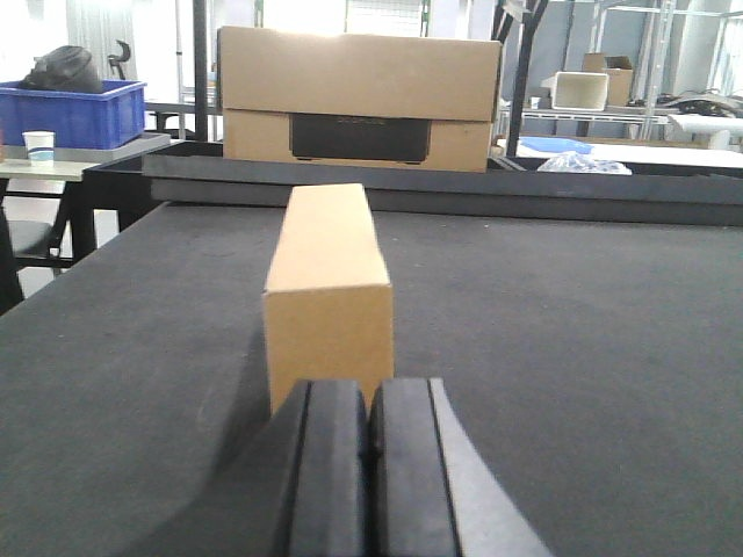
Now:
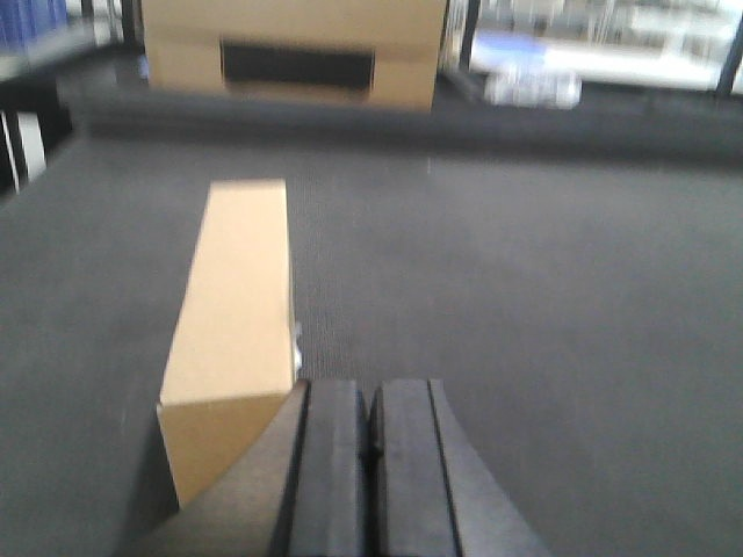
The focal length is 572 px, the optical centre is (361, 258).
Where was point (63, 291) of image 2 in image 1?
[142, 317]
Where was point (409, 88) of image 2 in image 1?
[463, 155]
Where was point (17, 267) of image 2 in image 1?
[101, 299]
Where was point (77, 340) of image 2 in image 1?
[155, 353]
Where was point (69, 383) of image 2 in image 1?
[148, 386]
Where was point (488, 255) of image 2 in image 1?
[557, 293]
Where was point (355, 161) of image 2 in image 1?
[414, 221]
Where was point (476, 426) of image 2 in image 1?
[564, 433]
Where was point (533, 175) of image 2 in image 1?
[594, 231]
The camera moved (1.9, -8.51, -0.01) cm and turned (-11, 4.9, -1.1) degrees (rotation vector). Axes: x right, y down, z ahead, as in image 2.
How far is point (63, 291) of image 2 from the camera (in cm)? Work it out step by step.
Same point in image 1: (142, 317)
Lens distortion: small
Without the rotation = (142, 317) rotated by (11, -4.9, 1.1) degrees = (84, 202)
Disparity in y = 202 − 291 = -89 px
Pixels from centre = 202 − 258 = -56 px
Depth = (focal length × move down − pixels from centre × move ahead) ÷ disparity = (572 × (-8.51) − (-56) × (-0.01)) ÷ (-89) = (-4867.72 − 0.56) ÷ (-89) = -4868.28 ÷ (-89) = 54.7 cm
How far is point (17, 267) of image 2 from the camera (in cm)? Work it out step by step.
Same point in image 1: (101, 299)
Lens distortion: small
Without the rotation = (101, 299) rotated by (11, -4.9, 1.1) degrees = (38, 182)
Disparity in y = 182 − 267 = -85 px
Pixels from centre = 182 − 258 = -76 px
Depth = (focal length × move down − pixels from centre × move ahead) ÷ disparity = (572 × (-8.51) − (-76) × (-0.01)) ÷ (-85) = (-4867.72 − 0.76) ÷ (-85) = -4868.48 ÷ (-85) = 57.3 cm
